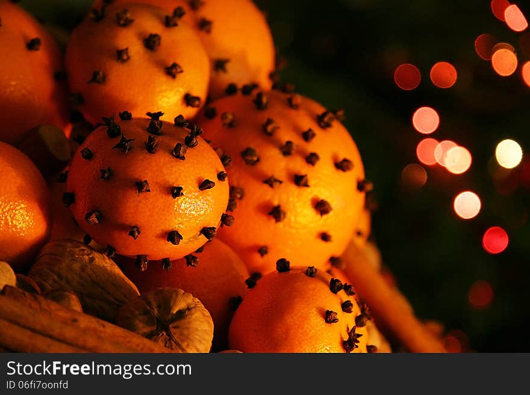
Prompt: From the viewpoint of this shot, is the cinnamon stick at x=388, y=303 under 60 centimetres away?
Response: yes

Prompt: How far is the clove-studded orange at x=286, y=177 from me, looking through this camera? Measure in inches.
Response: 13.5 inches

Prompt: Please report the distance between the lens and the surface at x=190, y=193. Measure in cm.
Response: 29.4 centimetres

